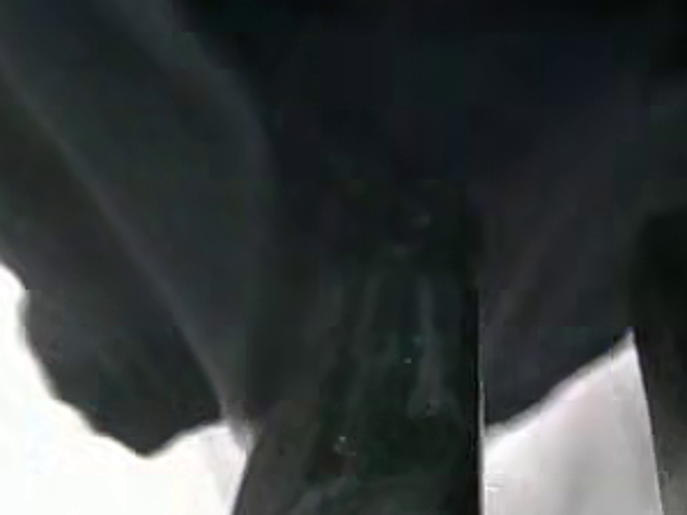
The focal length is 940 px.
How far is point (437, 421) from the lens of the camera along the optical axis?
0.062 metres

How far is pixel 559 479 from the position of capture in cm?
72.0

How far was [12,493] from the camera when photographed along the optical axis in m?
0.765

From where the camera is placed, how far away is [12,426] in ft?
2.557

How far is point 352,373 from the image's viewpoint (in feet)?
0.216

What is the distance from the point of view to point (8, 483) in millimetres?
767

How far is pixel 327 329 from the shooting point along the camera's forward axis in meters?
0.070
